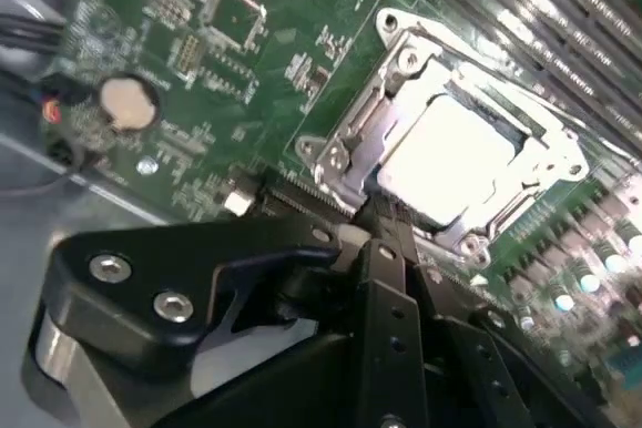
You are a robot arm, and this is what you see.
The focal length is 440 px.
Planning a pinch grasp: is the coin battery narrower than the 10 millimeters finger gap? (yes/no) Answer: no
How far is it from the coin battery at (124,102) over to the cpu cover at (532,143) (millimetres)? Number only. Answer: 156
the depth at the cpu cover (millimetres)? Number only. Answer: 166
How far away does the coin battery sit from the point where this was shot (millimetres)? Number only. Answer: 166
